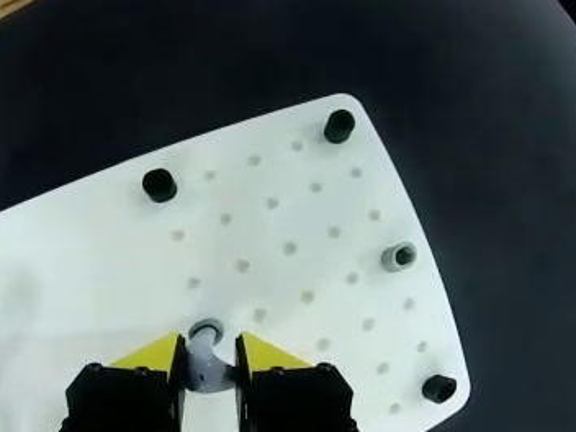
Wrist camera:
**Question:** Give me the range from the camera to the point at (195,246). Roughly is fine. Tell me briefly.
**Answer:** Maybe 5 inches.

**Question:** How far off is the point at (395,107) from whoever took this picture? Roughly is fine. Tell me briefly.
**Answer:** Looks like 7 inches.

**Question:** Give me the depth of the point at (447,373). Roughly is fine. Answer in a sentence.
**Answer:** Its depth is about 5 inches.

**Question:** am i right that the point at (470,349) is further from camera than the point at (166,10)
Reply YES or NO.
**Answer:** NO

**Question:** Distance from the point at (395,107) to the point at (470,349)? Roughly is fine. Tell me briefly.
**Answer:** approx 5 inches

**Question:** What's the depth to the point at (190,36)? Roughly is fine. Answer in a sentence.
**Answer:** The depth is 7 inches.

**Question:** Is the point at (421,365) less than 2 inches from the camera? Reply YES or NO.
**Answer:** NO

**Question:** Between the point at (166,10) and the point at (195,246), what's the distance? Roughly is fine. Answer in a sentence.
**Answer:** It comes to 6 inches.

